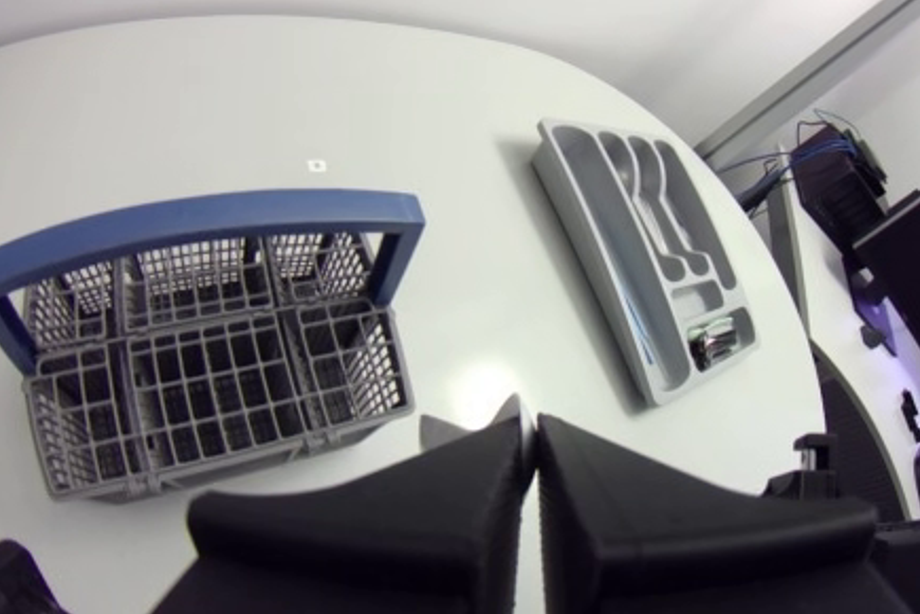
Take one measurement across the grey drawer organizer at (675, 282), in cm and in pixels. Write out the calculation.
True size ≈ 35.9 cm
Opposite edges: (591, 126), (708, 375)
Size in pixels = √((708 - 591)² + (375 - 126)²) = 275 px
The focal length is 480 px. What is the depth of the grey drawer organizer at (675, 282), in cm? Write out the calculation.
Distance = focal length × true size / size in pixels = 480 × 35.9 / 275 = 62.7 cm
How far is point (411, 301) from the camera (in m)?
0.419
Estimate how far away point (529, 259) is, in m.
0.520
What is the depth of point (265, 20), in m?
0.456
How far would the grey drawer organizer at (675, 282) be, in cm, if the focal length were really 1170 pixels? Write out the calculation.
Distance = focal length × true size / size in pixels = 1170 × 35.9 / 275 = 152.7 cm
